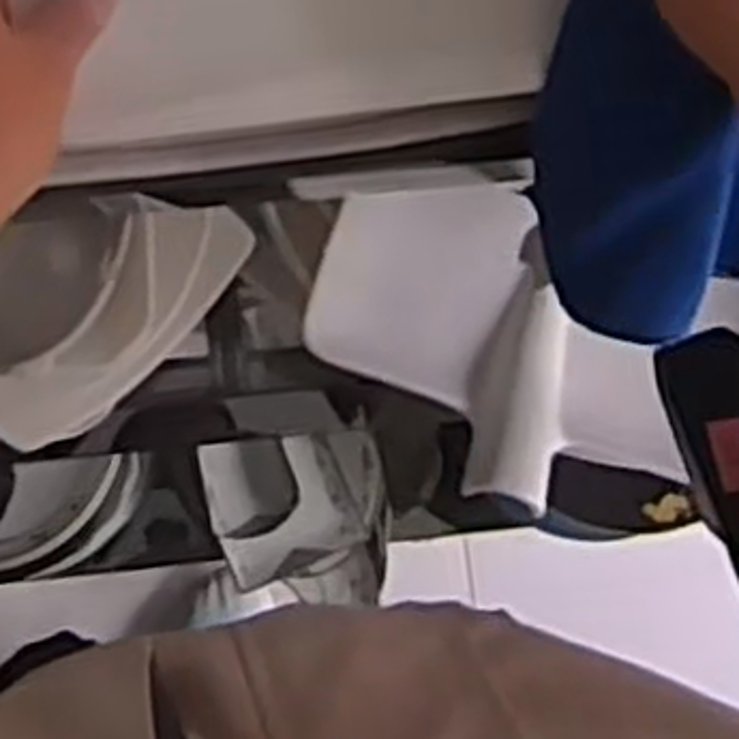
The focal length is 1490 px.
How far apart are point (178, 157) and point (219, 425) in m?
0.80

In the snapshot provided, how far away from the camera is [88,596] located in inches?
60.76

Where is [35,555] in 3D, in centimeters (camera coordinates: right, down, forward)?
(-28.3, 15.8, 125.1)

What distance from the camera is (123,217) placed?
28.39 inches

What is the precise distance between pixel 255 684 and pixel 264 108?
0.858 ft

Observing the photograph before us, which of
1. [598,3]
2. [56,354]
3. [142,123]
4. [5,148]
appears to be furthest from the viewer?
[56,354]

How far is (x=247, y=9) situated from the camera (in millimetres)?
579

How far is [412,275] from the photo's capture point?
0.93 m

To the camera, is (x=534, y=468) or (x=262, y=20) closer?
(x=262, y=20)

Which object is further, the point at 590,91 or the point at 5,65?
the point at 590,91

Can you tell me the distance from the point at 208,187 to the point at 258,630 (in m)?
0.42

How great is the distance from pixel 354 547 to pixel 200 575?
0.26 meters

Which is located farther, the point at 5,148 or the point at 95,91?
the point at 95,91

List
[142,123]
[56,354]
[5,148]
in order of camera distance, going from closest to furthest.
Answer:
[5,148]
[142,123]
[56,354]

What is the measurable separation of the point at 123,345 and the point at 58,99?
318 mm

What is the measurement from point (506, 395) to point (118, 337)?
21.1 centimetres

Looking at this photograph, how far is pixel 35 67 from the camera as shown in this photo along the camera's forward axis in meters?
0.46

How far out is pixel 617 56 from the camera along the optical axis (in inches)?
20.78

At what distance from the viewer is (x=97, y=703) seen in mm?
367

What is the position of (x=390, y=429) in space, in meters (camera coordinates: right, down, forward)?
(0.019, 0.056, 1.395)

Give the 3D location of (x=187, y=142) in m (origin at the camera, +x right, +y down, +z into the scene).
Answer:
(-0.073, -0.091, 0.588)

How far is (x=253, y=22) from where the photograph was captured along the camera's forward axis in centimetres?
58.1

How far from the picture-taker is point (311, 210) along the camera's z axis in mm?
855
